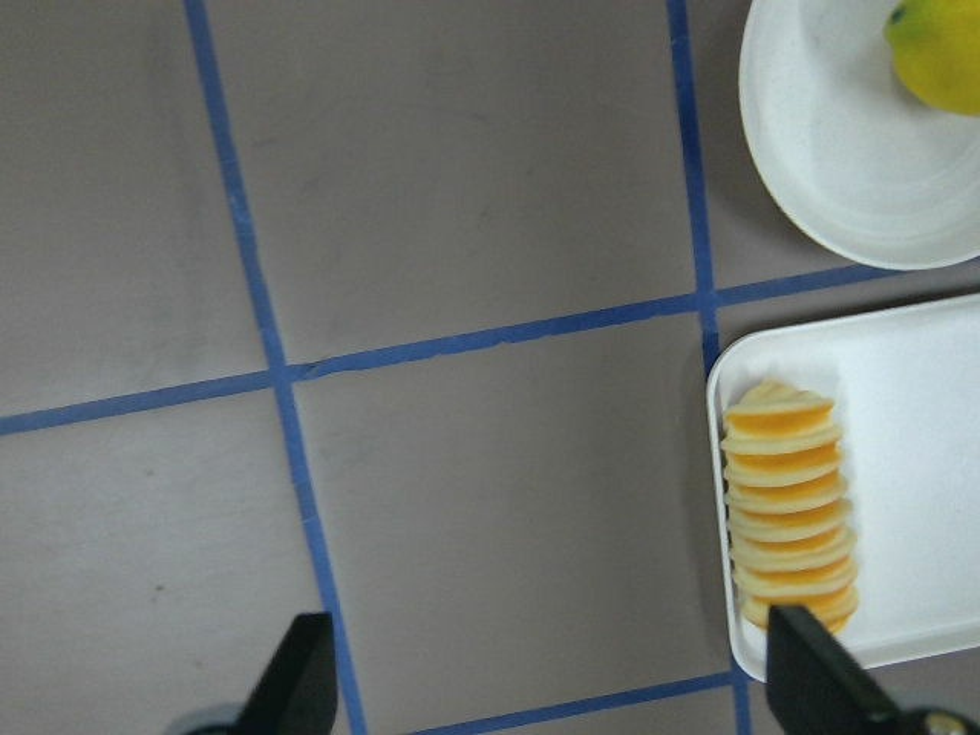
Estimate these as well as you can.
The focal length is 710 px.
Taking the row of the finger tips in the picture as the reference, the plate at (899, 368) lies above it.
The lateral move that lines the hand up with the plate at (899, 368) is 8.7 inches to the right.
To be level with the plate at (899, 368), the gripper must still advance 10.0 inches.
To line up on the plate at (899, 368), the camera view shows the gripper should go up.
